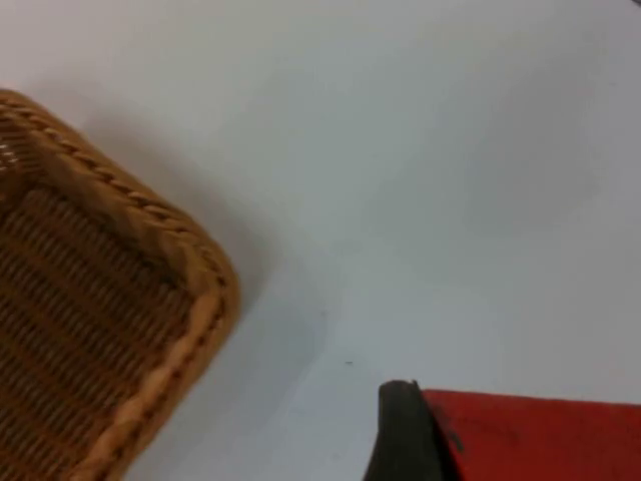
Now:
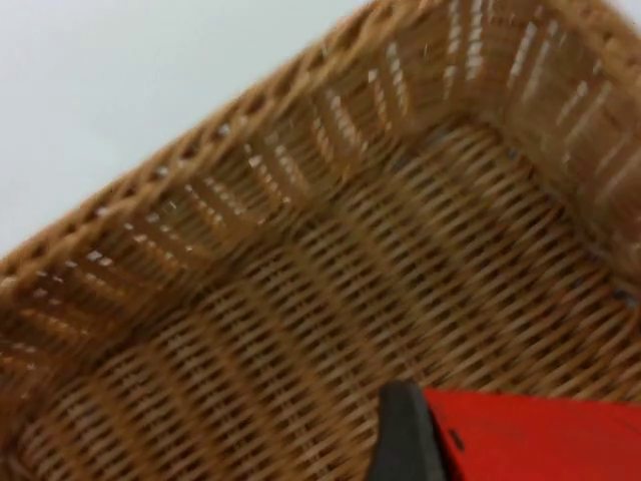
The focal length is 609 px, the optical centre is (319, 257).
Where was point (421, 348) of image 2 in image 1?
[47, 333]
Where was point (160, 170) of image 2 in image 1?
out of view
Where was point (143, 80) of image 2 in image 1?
out of view
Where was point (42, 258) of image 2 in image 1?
out of view
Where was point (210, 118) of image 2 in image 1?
out of view
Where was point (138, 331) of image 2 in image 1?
out of view
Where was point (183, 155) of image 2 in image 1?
out of view
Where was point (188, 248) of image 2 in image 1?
out of view
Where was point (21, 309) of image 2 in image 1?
out of view
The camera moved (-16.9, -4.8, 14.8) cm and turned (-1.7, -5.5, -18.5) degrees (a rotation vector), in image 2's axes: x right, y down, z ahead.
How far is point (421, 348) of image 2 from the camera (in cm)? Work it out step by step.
Match in image 1: (47, 333)
Lens distortion: small
With the camera's turn undone = (47, 333) rotated by (1.7, 5.5, 18.5) degrees = (107, 235)
Parallax in x = 107 - 421 = -314 px
Pixels from centre = 107 - 319 = -212 px
Depth = (focal length × move right - pixels from centre × move ahead) / parallax = (609 × (-16.9) - (-212) × 14.8) / (-314) = (-10292.1 - (-3137.6)) / (-314) = -7154.5 / (-314) = 22.8 cm
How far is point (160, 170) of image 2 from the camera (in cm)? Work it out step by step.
Match in image 1: out of view, so can't triangulate
Estimated depth ≈ 20.2 cm
